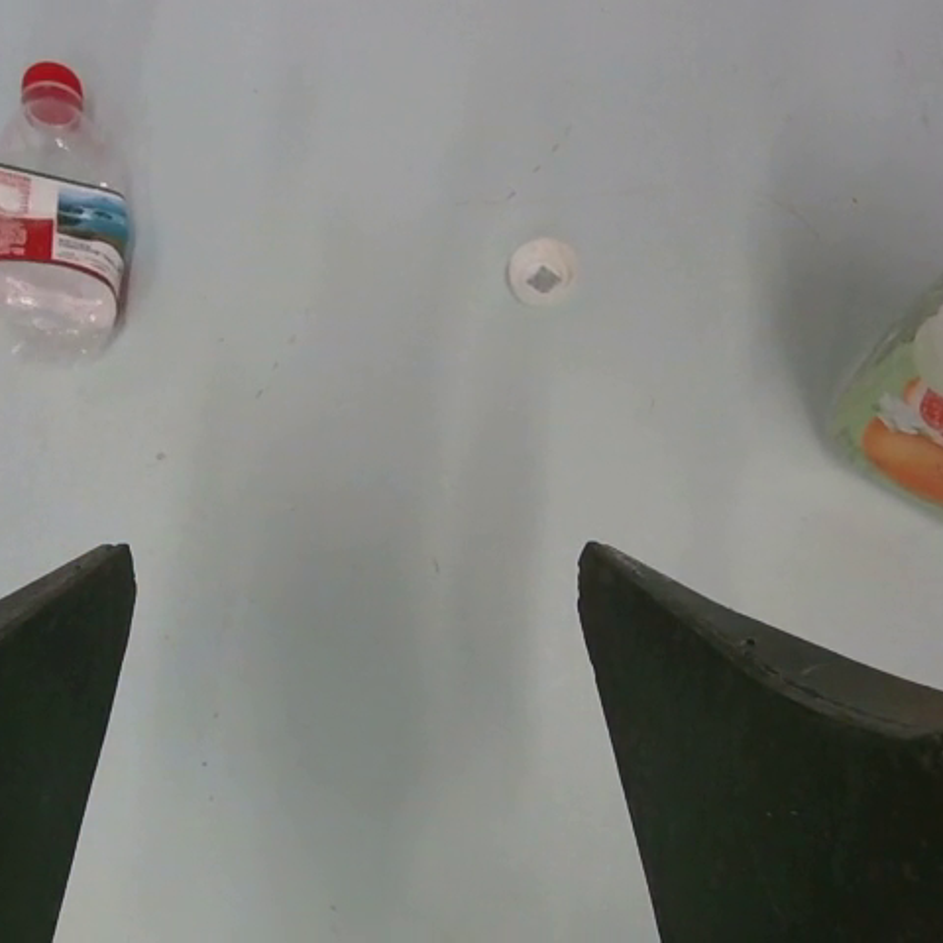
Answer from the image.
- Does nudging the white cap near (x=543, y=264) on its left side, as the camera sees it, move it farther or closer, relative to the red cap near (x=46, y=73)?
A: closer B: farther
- B
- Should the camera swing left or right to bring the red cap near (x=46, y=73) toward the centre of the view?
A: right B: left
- B
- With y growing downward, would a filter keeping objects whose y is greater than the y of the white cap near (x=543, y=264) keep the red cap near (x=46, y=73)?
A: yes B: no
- B
